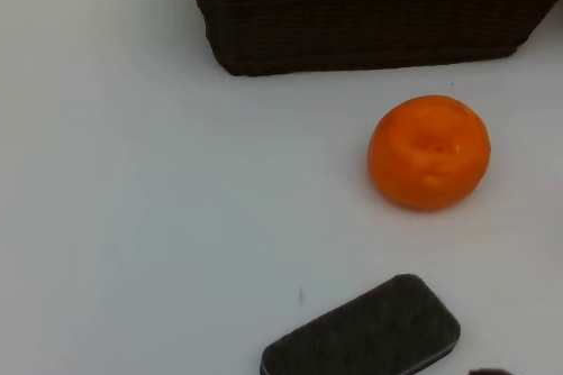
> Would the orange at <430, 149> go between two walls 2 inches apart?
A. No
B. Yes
A
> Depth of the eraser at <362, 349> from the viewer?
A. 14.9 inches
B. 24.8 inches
A
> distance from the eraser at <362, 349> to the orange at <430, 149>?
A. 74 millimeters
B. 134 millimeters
B
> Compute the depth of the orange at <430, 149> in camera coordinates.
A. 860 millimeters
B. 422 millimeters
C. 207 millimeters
B
